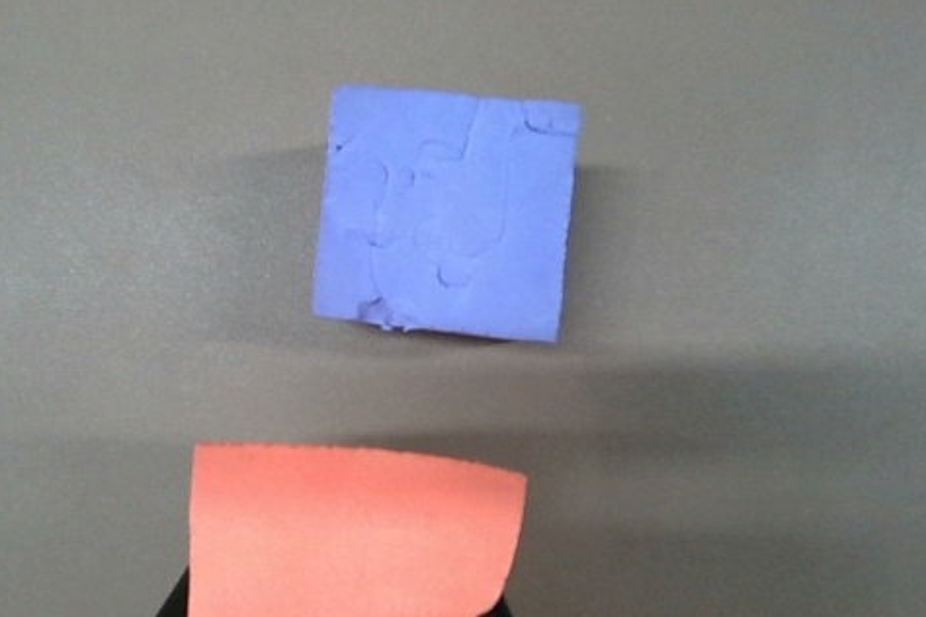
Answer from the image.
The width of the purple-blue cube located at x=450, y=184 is 6.0 centimeters.
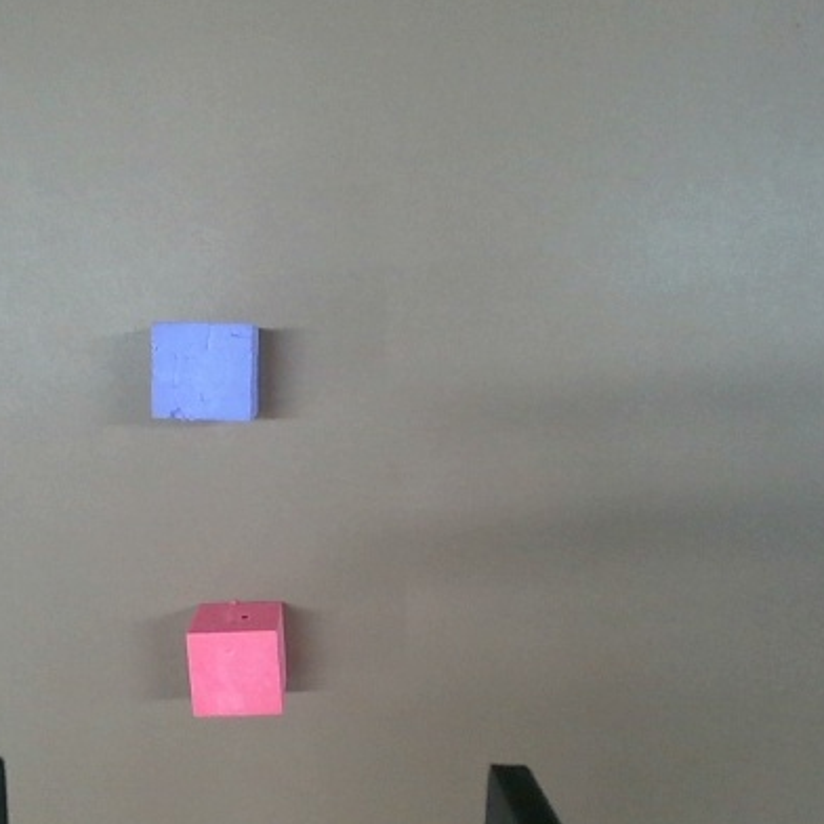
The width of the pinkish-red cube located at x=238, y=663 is 6.3 centimeters.
